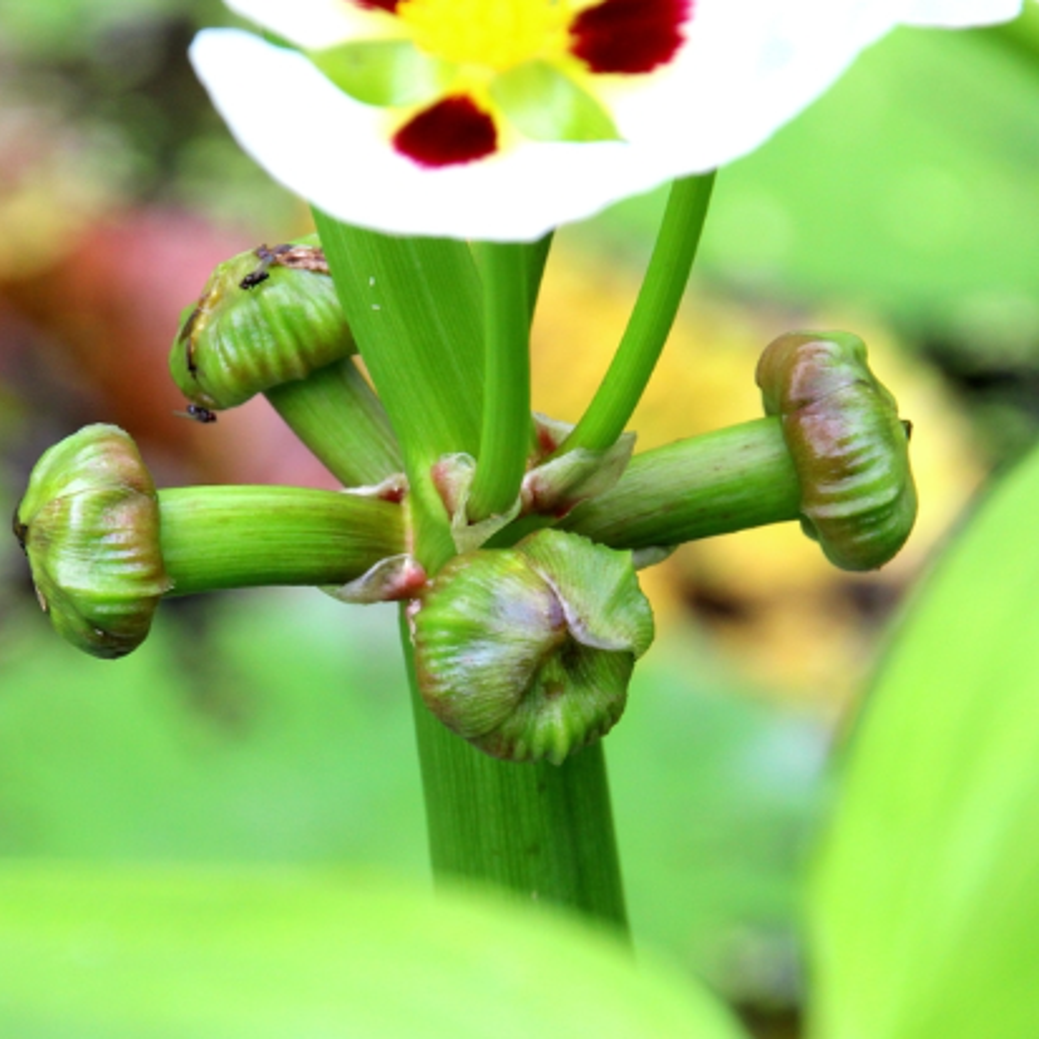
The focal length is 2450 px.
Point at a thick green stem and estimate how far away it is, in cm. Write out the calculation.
Location: (444, 421)
Edge pixels: (383, 235), (539, 899)
Size in the image = √((539 - 383)² + (899 - 235)²) = 682 px
Actual size ≈ 4.5 cm
Depth = focal length × actual size / size in the image = 2450 × 4.5 / 682 = 16.2 cm
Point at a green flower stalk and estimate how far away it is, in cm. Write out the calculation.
Location: (189, 542)
Edge pixels: (13, 532), (406, 547)
Size in the image = √((406 - 13)² + (547 - 532)²) = 393 px
Actual size ≈ 2.5 cm
Depth = focal length × actual size / size in the image = 2450 × 2.5 / 393 = 15.6 cm
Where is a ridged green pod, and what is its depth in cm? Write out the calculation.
Location: (532, 645)
Edge pixels: (428, 705), (637, 579)
Size in the image = √((637 - 428)² + (705 - 579)²) = 244 px
Actual size ≈ 1.5 cm
Depth = focal length × actual size / size in the image = 2450 × 1.5 / 244 = 15.1 cm
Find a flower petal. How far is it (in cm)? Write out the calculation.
Location: (393, 182)
Edge pixels: (212, 96), (710, 167)
Size in the image = √((710 - 212)² + (167 - 96)²) = 503 px
Actual size ≈ 2.7 cm
Depth = focal length × actual size / size in the image = 2450 × 2.7 / 503 = 13.2 cm
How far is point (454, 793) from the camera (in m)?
0.17
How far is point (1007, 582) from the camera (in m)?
0.13
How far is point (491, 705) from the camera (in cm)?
15.2
